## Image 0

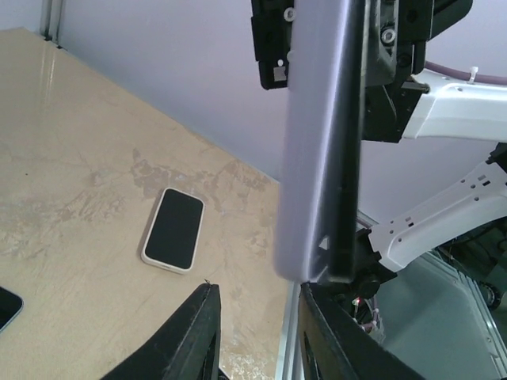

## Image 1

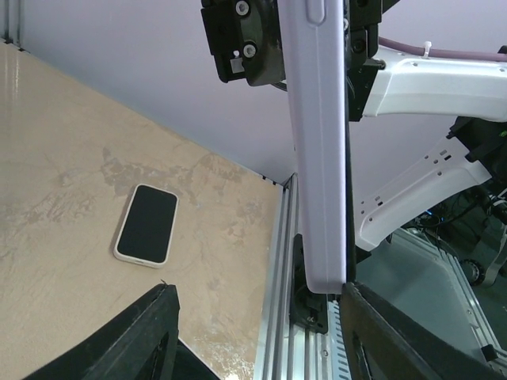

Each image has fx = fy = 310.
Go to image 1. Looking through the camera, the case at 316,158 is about 0.078 m away.
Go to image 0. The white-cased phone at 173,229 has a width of 0.076 m.
